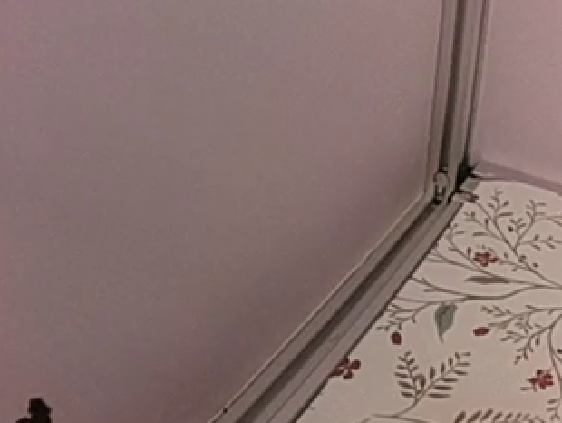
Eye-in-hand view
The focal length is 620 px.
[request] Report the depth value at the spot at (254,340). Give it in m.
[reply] Roughly 0.350 m.
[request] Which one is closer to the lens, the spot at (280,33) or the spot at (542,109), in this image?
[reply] The spot at (280,33).
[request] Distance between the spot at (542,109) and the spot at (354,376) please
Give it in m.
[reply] Roughly 0.285 m.
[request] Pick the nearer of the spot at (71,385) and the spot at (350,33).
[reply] The spot at (71,385).
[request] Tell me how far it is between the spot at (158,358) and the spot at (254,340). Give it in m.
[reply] Roughly 0.079 m.
